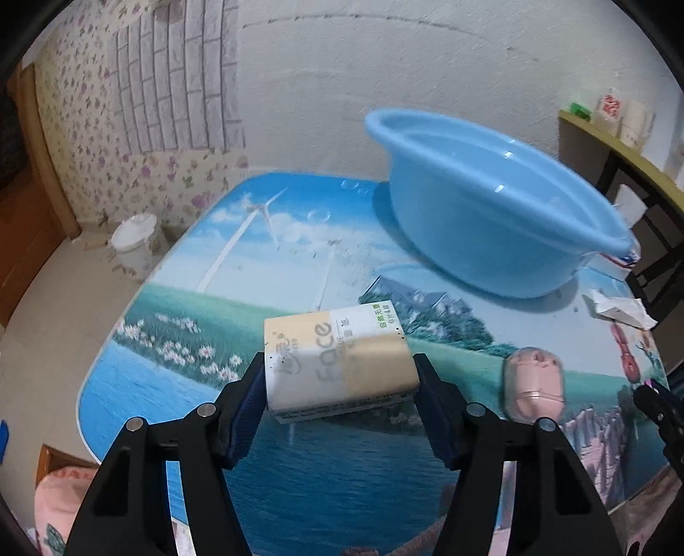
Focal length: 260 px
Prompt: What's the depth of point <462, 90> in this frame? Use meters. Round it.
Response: Roughly 0.46 meters.

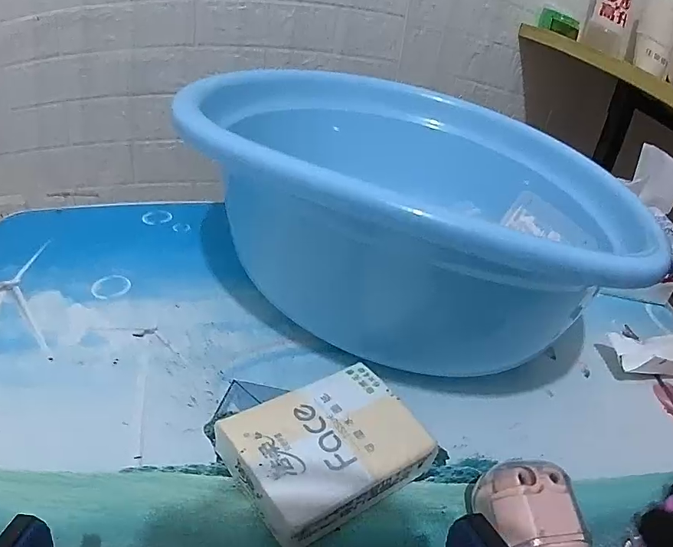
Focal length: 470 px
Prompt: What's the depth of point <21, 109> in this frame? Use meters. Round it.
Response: Roughly 0.58 meters.

